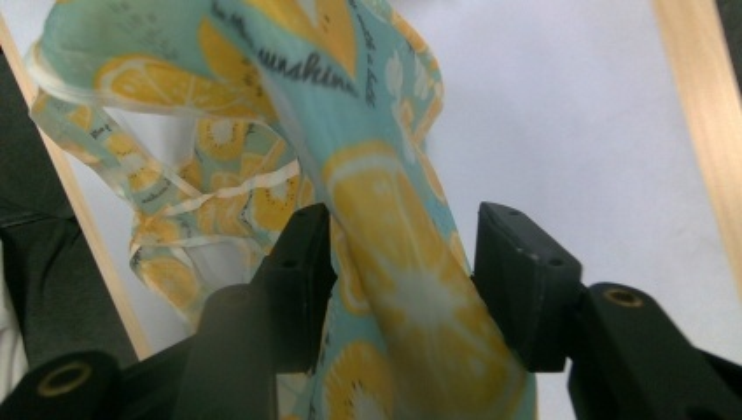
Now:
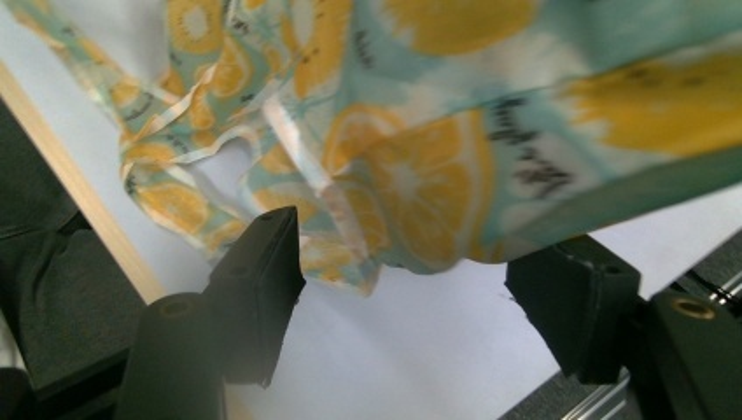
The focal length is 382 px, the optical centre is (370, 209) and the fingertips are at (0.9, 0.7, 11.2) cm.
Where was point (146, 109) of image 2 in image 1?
[162, 193]
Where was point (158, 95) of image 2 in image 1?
[175, 183]
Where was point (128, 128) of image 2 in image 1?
[143, 209]
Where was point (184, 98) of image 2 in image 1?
[197, 199]
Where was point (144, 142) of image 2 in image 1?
[155, 223]
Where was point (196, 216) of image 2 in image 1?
[188, 293]
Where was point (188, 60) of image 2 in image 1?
[208, 161]
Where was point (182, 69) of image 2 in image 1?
[203, 166]
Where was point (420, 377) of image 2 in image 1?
out of view
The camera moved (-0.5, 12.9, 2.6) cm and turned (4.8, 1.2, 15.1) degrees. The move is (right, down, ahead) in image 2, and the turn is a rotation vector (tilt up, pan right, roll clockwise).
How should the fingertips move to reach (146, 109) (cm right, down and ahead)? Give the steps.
In image 1: (162, 193)
Lens distortion: small
Corrected for the turn = (162, 193) rotated by (-4.8, -1.2, -15.1) degrees = (158, 281)
Disparity in y = 281 − 109 = 172 px
Pixels from centre = 281 − 209 = 72 px
Depth = (focal length × move down − pixels from centre × move ahead) / disparity = (382 × 12.9 − 72 × 2.6) / 172 = (4927.8 − 187.2) / 172 = 4740.6 / 172 = 27.6 cm
Right of the camera ≈ -16.4 cm
Down from the camera ≈ -7.3 cm
From the fingertips = (right, down, depth) − fingertips = (-16.4, -7.3, 27.6) − (0.9, 0.7, 11.2) = (-17.3, -8.0, 16.4) cm
Between the fingers? no
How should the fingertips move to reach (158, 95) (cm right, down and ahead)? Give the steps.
In image 1: (175, 183)
Lens distortion: small
Corrected for the turn = (175, 183) rotated by (-4.8, -1.2, -15.1) degrees = (168, 268)
Disparity in y = 268 − 95 = 173 px
Pixels from centre = 268 − 209 = 59 px
Depth = (focal length × move down − pixels from centre × move ahead) / disparity = (382 × 12.9 − 59 × 2.6) / 173 = (4927.8 − 153.4) / 173 = 4774.4 / 173 = 27.6 cm
Right of the camera ≈ -15.5 cm
Down from the camera ≈ -8.3 cm
From the fingertips = (right, down, depth) − fingertips = (-15.5, -8.3, 27.6) − (0.9, 0.7, 11.2) = (-16.4, -9.0, 16.4) cm
Between the fingers? no
